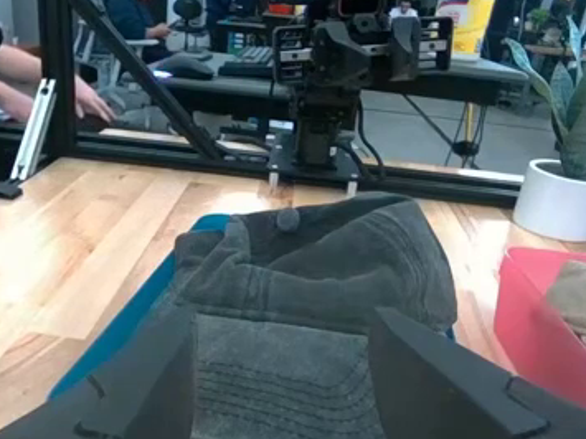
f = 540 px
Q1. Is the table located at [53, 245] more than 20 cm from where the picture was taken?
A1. yes

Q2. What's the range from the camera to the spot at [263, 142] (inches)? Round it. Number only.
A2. 34

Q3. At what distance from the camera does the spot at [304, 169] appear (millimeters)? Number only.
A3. 734

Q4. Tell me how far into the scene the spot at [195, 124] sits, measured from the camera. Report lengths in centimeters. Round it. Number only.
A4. 73

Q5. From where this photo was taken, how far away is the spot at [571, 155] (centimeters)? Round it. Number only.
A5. 66

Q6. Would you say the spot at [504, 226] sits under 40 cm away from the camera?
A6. no

